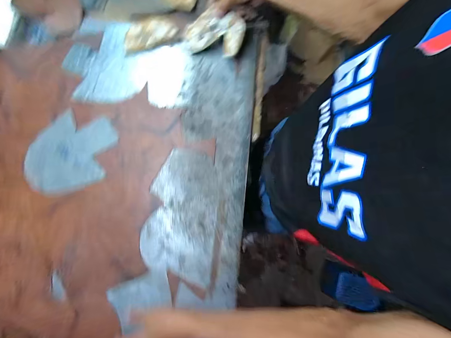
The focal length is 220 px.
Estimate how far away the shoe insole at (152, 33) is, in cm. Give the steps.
Edge pixels: (124, 43), (180, 29)
Actual size: about 15.4 cm
Apparent size = sqrt((180 - 124)^2 + (43 - 29)^2) = 58 px
Depth = focal length * actual size / apparent size = 220 * 15.4 / 58 = 58.4 cm
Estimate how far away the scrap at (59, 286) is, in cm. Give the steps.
Edge pixels: (53, 272), (60, 300)
Actual size: about 6.3 cm
Apparent size = sqrt((60 - 53)^2 + (300 - 272)^2) = 29 px
Depth = focal length * actual size / apparent size = 220 * 6.3 / 29 = 47.8 cm
